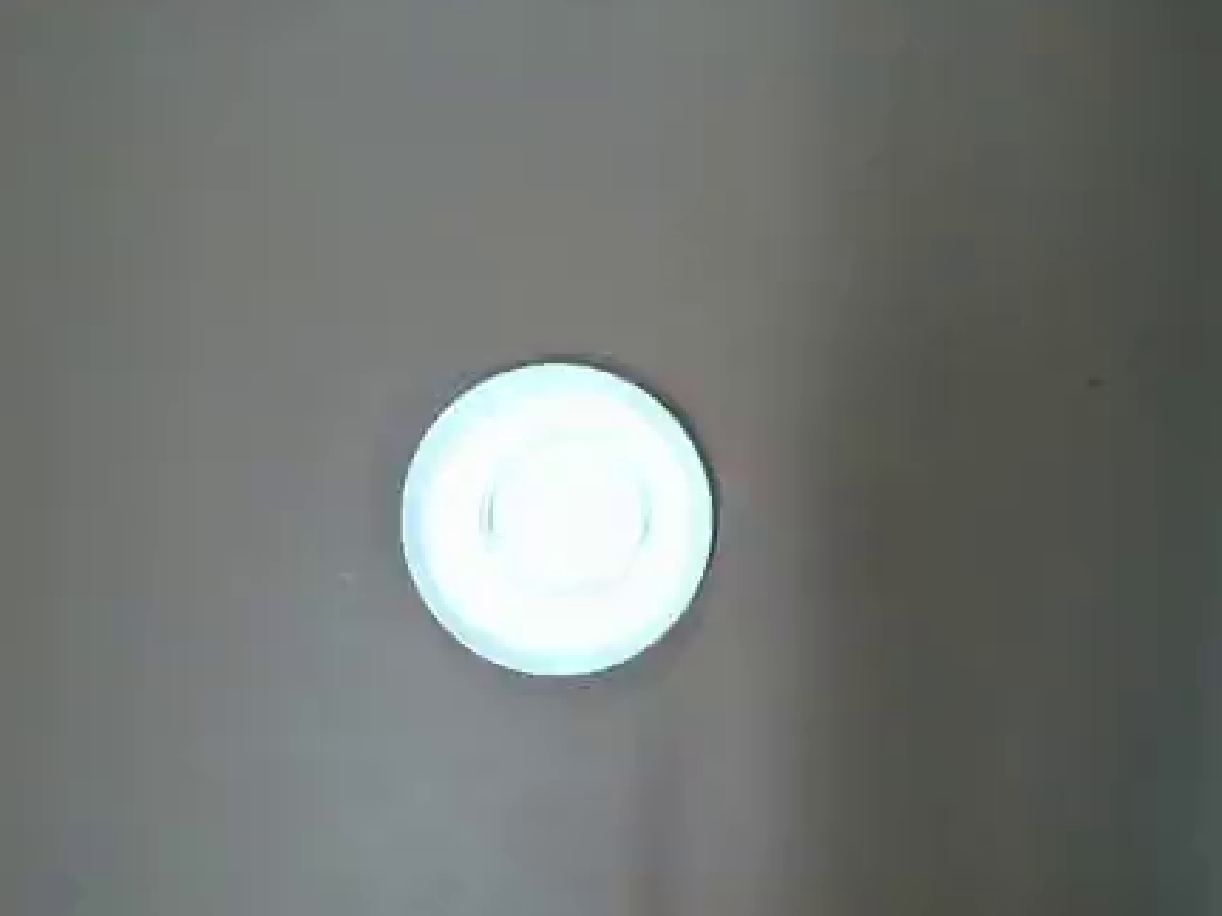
The real width of the plain dish at (559, 520) is roughly 190 mm.
The depth of the plain dish at (559, 520) is 673 mm.
